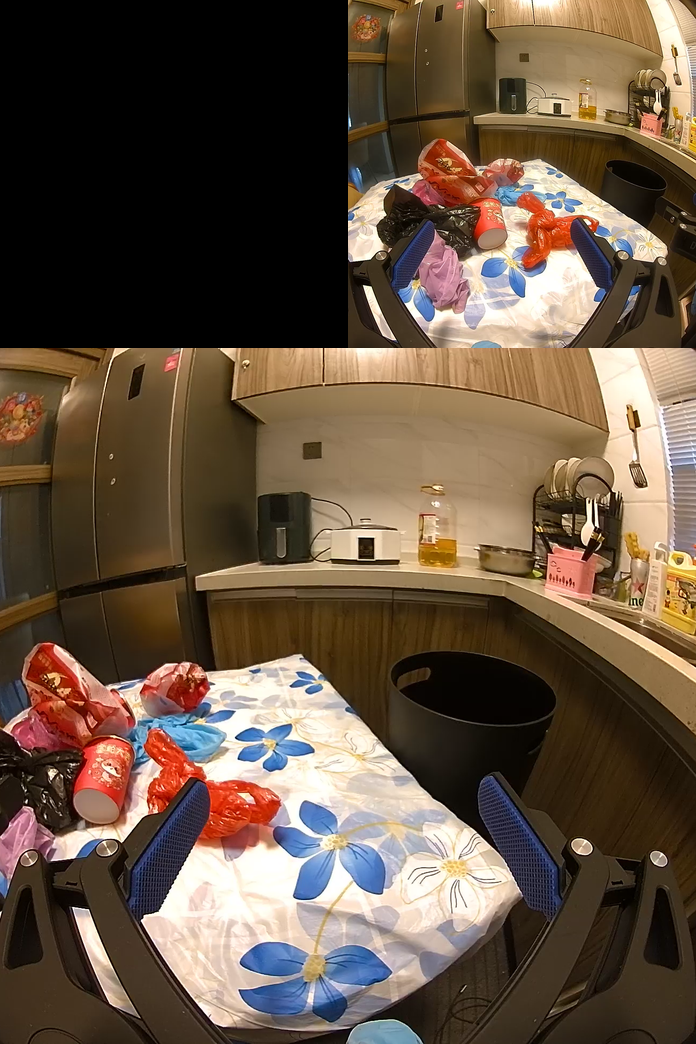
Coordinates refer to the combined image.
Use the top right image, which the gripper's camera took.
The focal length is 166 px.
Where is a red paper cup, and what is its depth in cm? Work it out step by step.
Position in the image: (492, 222)
Edge pixels: (475, 225), (503, 219)
Apparent span = √((503 − 475)² + (225 − 219)²) = 29 px
Actual span ≈ 4.8 cm
Depth = focal length × actual span ÷ apparent span = 166 × 4.8 ÷ 29 = 27.5 cm
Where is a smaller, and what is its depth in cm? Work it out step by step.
Position in the image: (504, 168)
Edge pixels: (491, 162), (518, 179)
Apparent span = √((518 − 491)² + (179 − 162)²) = 32 px
Actual span ≈ 8.4 cm
Depth = focal length × actual span ÷ apparent span = 166 × 8.4 ÷ 32 = 43.6 cm
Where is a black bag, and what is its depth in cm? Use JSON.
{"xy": [455, 224], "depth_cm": 24.1}
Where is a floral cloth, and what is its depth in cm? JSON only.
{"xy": [556, 289], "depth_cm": 19.0}
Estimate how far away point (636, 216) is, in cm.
32.3
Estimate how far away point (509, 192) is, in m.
0.39
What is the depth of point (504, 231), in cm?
25.3
